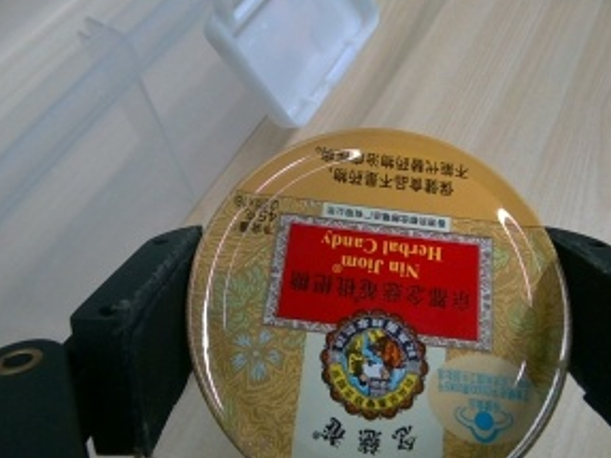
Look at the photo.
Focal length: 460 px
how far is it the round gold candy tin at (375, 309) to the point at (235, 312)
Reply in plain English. I'd say 0.9 inches.
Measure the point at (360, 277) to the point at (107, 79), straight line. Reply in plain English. Best guess: 8.7 inches.
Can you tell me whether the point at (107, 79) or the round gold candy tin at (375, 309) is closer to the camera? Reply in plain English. The round gold candy tin at (375, 309) is the nearer one.
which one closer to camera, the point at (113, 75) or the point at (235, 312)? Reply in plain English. The point at (235, 312) is the nearer one.
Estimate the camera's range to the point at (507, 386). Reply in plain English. Maybe 2.8 inches.
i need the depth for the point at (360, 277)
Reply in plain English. 3.0 inches.
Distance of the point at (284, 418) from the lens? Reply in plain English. Around 2.8 inches.
